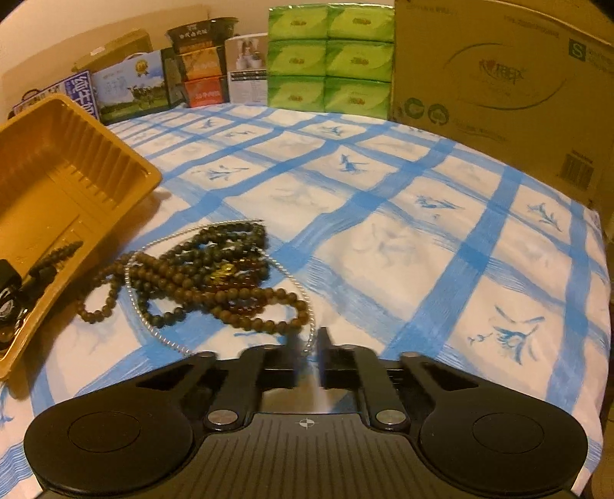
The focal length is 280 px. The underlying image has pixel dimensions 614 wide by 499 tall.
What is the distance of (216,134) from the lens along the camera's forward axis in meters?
0.449

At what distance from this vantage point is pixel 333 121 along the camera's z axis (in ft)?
1.540

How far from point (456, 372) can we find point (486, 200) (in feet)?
0.925

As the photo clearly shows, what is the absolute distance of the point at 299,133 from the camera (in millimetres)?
425

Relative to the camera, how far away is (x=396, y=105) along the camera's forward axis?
1.490 ft

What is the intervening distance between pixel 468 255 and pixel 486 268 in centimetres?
2.0

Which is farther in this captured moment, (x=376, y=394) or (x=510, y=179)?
(x=510, y=179)

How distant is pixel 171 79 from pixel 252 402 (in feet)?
2.949

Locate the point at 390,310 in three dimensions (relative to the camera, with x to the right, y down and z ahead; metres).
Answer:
(0.055, 0.030, 0.179)

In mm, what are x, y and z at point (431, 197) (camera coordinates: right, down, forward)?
(135, -72, 278)

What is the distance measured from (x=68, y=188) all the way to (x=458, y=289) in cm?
41.2

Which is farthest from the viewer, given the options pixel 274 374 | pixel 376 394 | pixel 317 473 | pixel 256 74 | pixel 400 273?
pixel 256 74

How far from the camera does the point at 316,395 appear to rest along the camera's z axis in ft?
0.454

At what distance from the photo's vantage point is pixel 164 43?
3.783 feet

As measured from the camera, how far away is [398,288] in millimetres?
193

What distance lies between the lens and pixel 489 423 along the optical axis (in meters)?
0.047

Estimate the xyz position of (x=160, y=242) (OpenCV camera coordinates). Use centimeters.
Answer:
(-13.1, -2.0, 23.6)

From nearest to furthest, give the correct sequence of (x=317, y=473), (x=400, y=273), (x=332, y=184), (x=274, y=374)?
(x=317, y=473)
(x=274, y=374)
(x=400, y=273)
(x=332, y=184)

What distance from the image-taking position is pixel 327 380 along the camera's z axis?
0.089m

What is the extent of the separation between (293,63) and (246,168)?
32.7 cm

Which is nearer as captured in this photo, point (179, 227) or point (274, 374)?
point (274, 374)

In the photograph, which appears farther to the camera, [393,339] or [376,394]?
[393,339]

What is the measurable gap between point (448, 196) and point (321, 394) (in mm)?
249
